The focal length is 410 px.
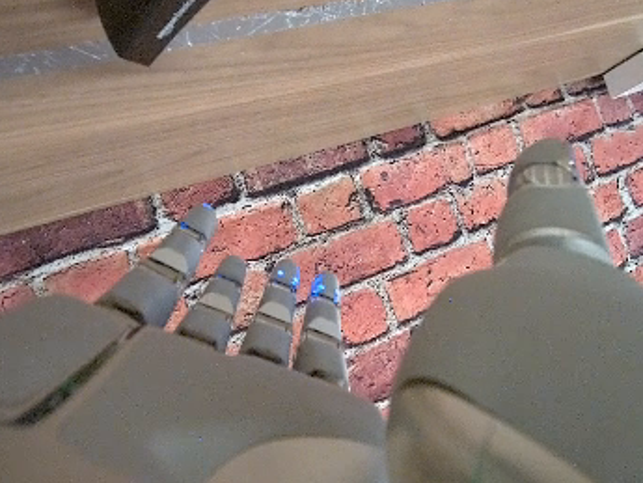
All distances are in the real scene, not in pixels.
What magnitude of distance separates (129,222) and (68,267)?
78 millimetres

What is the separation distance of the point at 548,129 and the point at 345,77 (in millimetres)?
472

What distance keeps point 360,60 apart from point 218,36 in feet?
0.478

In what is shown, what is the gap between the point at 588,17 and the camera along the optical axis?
47.7 cm

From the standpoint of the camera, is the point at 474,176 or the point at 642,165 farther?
the point at 642,165

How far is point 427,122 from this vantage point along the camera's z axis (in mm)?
628

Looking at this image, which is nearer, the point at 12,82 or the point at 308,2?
the point at 12,82

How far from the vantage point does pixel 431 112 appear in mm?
589

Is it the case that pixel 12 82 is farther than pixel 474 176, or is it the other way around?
pixel 474 176

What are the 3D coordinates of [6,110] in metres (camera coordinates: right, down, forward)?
(-0.194, -0.074, 0.247)

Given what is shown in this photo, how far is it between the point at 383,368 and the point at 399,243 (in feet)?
0.511

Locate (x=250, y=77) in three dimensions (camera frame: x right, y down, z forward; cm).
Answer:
(-5.5, -11.6, 32.1)

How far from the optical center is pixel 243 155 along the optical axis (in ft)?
1.536

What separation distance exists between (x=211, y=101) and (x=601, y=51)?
1.930 ft

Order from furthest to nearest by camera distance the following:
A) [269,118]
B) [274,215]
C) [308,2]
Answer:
[274,215]
[269,118]
[308,2]

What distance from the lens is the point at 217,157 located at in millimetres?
444

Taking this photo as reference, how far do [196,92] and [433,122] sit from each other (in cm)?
41.6

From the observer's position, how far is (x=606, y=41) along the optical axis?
0.591 metres

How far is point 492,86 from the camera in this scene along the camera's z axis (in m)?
0.591

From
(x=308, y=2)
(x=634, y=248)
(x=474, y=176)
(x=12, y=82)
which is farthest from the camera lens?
(x=634, y=248)

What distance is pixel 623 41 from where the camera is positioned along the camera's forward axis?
2.049ft

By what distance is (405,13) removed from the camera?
32.2 centimetres

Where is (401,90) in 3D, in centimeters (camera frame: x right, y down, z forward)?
(8.7, -15.4, 47.1)
